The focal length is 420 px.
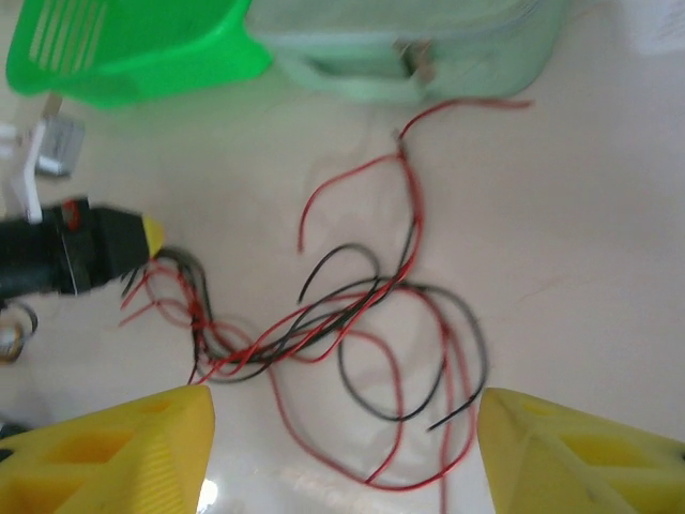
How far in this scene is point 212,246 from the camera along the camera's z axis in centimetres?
43.4

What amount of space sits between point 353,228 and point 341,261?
0.03 metres

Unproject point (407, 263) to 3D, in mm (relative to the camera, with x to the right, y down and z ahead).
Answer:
(53, 6, 336)

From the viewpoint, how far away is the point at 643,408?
25.7cm

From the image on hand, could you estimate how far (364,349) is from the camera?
34.1 centimetres

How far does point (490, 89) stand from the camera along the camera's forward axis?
0.33 meters

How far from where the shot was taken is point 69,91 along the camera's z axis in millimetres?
485

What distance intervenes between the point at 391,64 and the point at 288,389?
277 mm

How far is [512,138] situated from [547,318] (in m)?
0.14

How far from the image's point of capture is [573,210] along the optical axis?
30.0cm

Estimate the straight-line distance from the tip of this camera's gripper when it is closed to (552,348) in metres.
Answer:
0.24

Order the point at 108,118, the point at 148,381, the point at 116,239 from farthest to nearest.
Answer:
the point at 108,118 → the point at 148,381 → the point at 116,239

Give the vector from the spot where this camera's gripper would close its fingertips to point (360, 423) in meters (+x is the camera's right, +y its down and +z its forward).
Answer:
(0.014, 0.097, 0.234)

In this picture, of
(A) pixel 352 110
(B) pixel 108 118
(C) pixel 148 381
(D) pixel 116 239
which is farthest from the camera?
(B) pixel 108 118

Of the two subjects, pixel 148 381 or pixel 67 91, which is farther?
pixel 67 91

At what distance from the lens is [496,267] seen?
0.31 m

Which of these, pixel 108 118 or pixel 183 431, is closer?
pixel 183 431

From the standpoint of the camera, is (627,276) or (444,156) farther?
(444,156)

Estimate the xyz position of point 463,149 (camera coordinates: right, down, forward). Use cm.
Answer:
(10.2, -8.8, 34.5)

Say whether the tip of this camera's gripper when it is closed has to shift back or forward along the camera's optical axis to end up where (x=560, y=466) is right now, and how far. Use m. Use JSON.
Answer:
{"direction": "back", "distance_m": 0.033}

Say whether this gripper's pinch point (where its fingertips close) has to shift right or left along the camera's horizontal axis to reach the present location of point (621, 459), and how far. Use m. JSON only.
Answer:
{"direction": "right", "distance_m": 0.045}

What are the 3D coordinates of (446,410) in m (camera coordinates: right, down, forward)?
(0.077, 0.111, 0.304)

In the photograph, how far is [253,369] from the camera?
1.244ft

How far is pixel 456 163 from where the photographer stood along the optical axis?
0.34 meters

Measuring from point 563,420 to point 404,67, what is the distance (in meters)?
0.29

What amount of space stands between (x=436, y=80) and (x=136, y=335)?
0.39 metres

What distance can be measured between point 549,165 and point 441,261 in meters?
0.11
